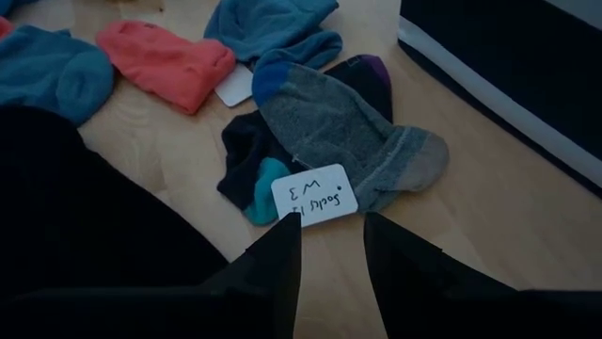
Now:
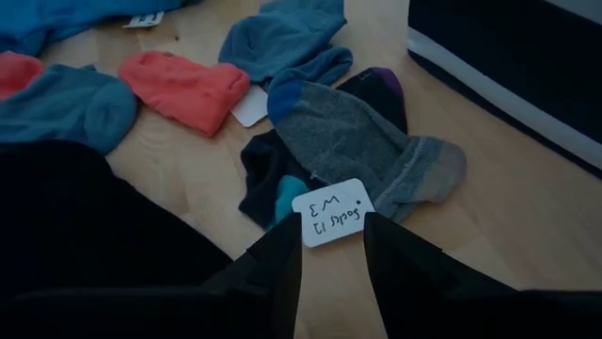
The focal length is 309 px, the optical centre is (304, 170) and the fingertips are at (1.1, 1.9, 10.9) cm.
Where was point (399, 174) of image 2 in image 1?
[382, 162]
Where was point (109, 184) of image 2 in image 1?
[83, 158]
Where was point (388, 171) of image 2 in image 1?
[371, 159]
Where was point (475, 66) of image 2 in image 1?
[464, 60]
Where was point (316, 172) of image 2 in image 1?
[298, 156]
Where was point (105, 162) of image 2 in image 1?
[77, 133]
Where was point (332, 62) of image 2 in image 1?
[321, 46]
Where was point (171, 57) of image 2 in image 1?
[154, 29]
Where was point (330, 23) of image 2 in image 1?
[321, 5]
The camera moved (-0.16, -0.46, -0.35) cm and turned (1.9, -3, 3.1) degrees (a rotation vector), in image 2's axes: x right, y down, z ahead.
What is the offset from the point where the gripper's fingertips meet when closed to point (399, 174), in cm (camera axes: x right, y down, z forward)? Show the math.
In image 1: (382, 162)
Lens distortion: small
Corrected for the turn = (382, 162) rotated by (-1.9, 3, -3.1) degrees = (399, 167)
Parallax in y = 167 - 174 = -7 px, too small to triangulate
Depth by eye ≈ 20.8 cm
Right of the camera = (x - centre x) × depth / focal length = (399 - 304) × 20.8 / 309 = 6.4 cm
Down from the camera = (y - centre y) × depth / focal length = (174 - 170) × 20.8 / 309 = 0.3 cm
Offset = (right, down, depth) - fingertips = (6.4, 0.3, 20.8) - (1.1, 1.9, 10.9) = (5.3, -1.6, 9.9) cm
If I closed now, would that point be between the fingertips? no
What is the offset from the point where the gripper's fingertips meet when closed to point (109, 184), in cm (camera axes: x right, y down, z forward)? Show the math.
In image 1: (83, 158)
Lens distortion: small
Corrected for the turn = (83, 158) rotated by (-1.9, 3, -3.1) degrees = (107, 180)
Parallax in y = 180 - 184 = -4 px, too small to triangulate
Depth by eye ≈ 22.1 cm
Right of the camera ≈ -14.1 cm
Down from the camera ≈ 1.0 cm
Offset = (right, down, depth) - fingertips = (-14.1, 1.0, 22.1) - (1.1, 1.9, 10.9) = (-15.2, -0.9, 11.2) cm
If I closed now, would that point be between the fingertips? no
